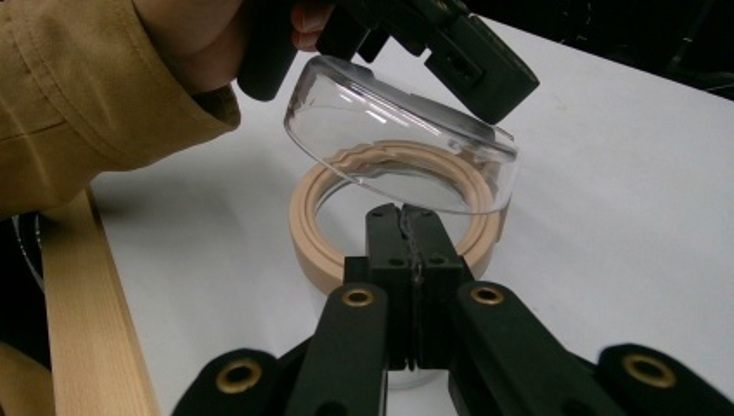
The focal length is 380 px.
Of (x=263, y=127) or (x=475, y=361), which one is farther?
(x=263, y=127)

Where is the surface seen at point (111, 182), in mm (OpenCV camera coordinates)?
(-203, -20, 298)

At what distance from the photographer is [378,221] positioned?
101 mm

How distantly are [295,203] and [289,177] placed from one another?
15.4 cm

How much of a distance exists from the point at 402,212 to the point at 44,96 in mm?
185

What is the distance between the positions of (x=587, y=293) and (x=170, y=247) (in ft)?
0.857

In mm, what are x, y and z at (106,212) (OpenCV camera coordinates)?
(-192, 4, 275)

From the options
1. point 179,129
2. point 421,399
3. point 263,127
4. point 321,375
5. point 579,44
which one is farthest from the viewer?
point 579,44

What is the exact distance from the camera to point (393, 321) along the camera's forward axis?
0.251ft

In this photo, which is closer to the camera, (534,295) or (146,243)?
(534,295)

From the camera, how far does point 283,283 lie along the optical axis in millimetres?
228

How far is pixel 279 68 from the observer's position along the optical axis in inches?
7.95

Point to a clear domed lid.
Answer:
(390,130)

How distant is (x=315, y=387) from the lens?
0.051m

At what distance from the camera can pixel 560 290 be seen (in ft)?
0.712

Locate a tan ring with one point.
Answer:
(314,227)

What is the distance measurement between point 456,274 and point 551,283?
0.173 meters

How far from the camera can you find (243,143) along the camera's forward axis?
33.1 centimetres

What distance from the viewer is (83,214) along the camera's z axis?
0.904ft
